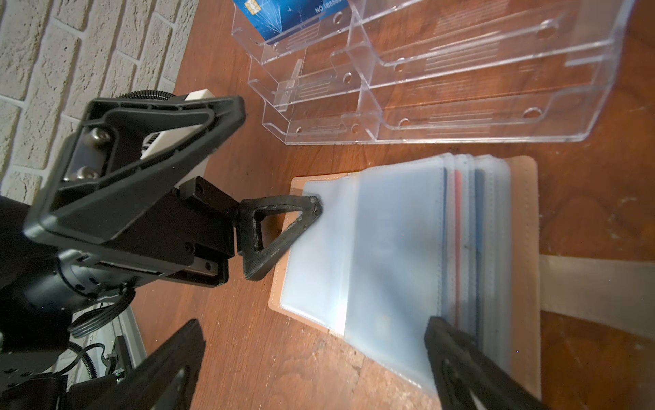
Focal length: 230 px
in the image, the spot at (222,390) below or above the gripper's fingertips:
Below
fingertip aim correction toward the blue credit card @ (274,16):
Left: 3.1 cm, then up: 12.4 cm
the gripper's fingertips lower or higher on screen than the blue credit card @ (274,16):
Lower
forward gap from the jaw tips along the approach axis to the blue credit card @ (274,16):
13.5 cm
